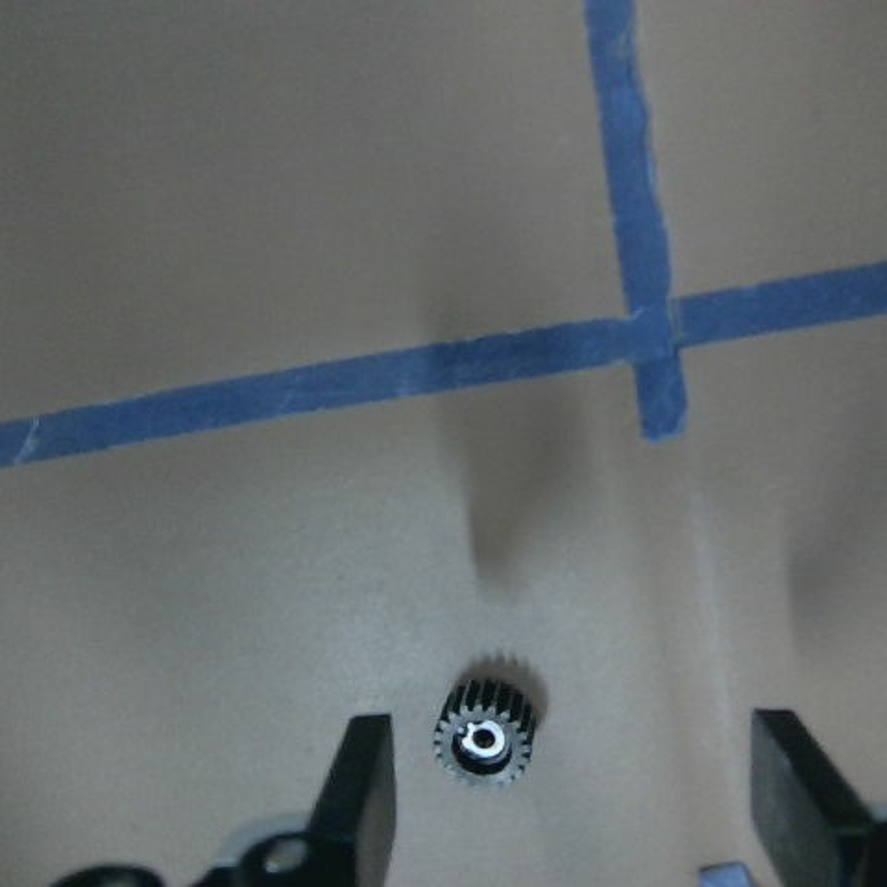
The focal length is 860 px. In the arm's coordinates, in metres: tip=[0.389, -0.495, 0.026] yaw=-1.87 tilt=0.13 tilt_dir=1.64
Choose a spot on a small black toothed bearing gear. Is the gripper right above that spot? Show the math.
Small black toothed bearing gear: pixel (485, 734)
Going straight down, the gripper lands at: (576, 680)
Error right in the picture ≈ -0.020 m
Error up in the picture ≈ -0.010 m
Picture right, in the arm's axes = (cos(yaw), sin(yaw)) = (cos(-1.87), sin(-1.87)) = (-0.295, -0.956)
Picture up, in the arm's axes = (-sin(yaw), cos(yaw)) = (0.956, -0.295)
Move = error right × picture right + error up × picture up = -0.020 × (-0.295, -0.956) + (-0.010) × (0.956, -0.295) = (-0.004, 0.022) m
Goal = tip + move = (0.389, -0.495) + (-0.004, 0.022) = (0.385, -0.473) m
Distance to move = √((-0.004)² + 0.022²) = 0.022 m
Lined up (within 0.02 m)? 0.022 ≥ 0.02, so no
